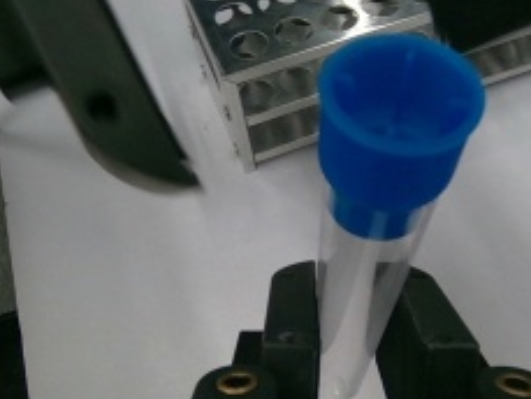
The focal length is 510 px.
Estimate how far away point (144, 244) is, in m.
0.279
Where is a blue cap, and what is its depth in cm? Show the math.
Position in the image: (399, 89)
Endpoints: (401, 35), (401, 235)
Size in the image = 235 - 35 = 200 px
Physical size ~ 2.1 cm
Depth = focal length * physical size / size in the image = 510 * 2.1 / 200 = 5.4 cm
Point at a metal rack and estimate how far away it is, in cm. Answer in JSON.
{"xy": [267, 28], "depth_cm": 24.5}
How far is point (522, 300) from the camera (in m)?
0.249
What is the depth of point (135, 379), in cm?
24.4
